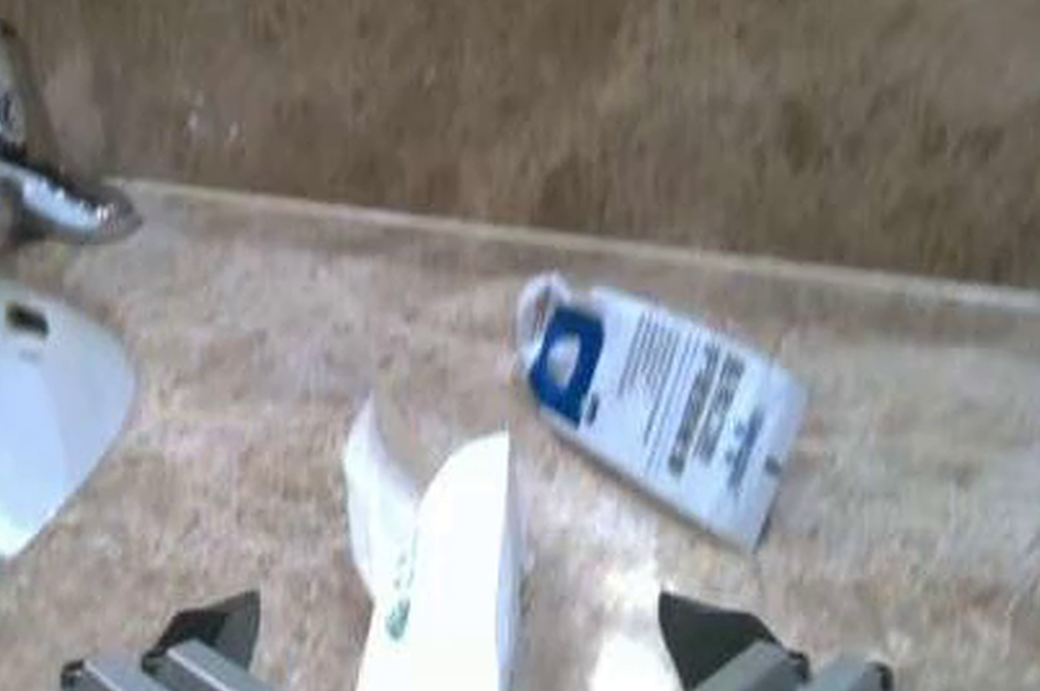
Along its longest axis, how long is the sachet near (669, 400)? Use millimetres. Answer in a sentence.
In the real world, the longest dimension of the sachet near (669, 400) is about 128 mm.

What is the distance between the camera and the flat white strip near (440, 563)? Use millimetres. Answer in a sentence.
The picture puts the flat white strip near (440, 563) at a depth of 255 mm.

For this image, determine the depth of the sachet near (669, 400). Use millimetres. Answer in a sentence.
Looking through the camera, the sachet near (669, 400) is about 321 mm away.

